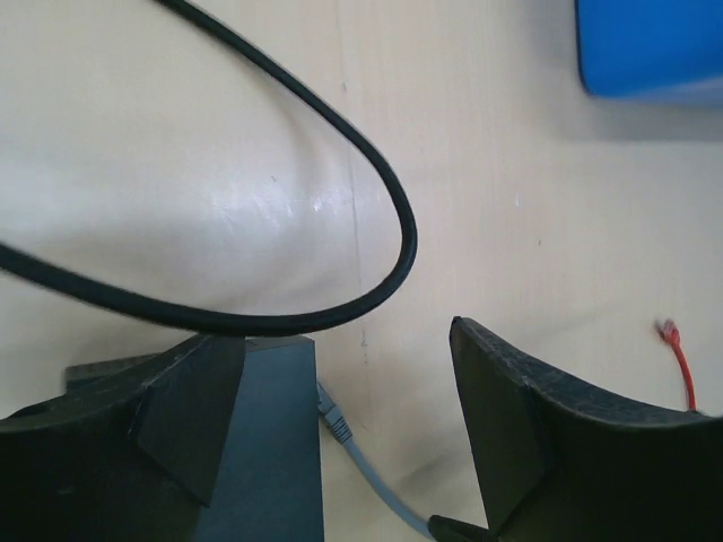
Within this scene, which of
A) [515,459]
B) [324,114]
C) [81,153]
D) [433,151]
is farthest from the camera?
[433,151]

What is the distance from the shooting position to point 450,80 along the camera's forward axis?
27.5 cm

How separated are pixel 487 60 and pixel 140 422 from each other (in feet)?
0.979

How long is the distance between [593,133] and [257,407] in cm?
34.2

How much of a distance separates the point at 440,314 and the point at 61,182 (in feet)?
0.681

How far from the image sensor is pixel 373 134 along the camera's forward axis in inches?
9.69

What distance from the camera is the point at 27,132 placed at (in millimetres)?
163

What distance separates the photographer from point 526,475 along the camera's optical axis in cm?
8.3

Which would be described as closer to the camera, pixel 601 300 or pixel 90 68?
pixel 90 68

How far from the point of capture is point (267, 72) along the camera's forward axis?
0.208 meters

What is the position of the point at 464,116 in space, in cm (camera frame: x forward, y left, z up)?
(28.4, -6.4, 10.3)

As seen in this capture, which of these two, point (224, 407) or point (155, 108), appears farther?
point (155, 108)

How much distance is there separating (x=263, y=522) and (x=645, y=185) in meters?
0.430

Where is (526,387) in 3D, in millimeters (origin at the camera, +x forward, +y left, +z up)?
(85, -31, -21)

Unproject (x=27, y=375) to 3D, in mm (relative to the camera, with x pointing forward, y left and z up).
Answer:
(166, 128, -37)

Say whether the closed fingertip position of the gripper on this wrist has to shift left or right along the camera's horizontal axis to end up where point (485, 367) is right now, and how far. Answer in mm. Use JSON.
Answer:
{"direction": "right", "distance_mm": 36}

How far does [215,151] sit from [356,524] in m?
0.215

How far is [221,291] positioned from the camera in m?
0.205

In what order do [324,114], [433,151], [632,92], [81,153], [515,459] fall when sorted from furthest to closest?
[632,92] → [433,151] → [324,114] → [81,153] → [515,459]

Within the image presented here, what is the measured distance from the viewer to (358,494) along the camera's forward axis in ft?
0.827

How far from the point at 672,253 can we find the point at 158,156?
0.488 metres

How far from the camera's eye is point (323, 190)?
23.1 centimetres

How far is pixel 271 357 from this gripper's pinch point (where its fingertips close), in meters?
0.061

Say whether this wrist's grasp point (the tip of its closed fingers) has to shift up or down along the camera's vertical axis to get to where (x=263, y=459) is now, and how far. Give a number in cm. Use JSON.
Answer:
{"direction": "down", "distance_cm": 6.4}

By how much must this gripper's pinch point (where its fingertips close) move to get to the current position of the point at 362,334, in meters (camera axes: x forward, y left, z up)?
(0.099, -0.004, -0.016)

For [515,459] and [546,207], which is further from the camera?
[546,207]

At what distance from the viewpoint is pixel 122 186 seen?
0.180m
